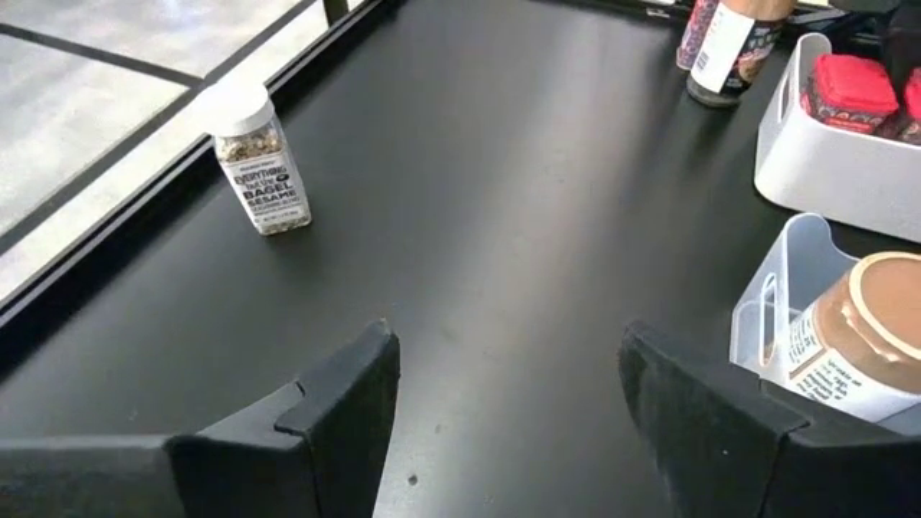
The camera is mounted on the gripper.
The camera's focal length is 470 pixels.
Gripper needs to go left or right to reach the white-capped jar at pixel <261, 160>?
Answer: The answer is left.
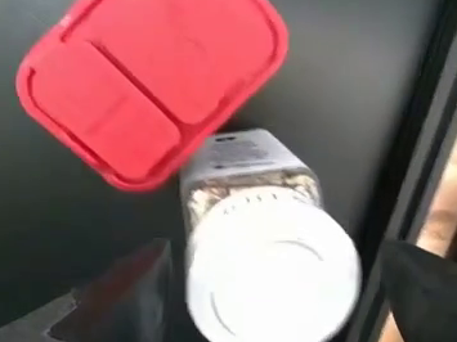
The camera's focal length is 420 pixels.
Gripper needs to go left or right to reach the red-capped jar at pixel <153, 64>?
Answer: The answer is left.
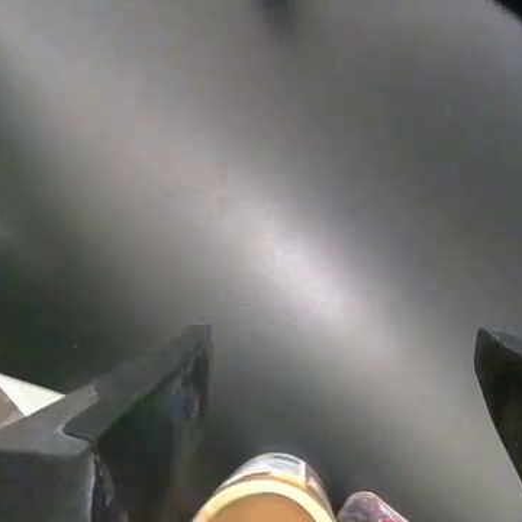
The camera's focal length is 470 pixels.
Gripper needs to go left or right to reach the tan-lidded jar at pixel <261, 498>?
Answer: The answer is left.
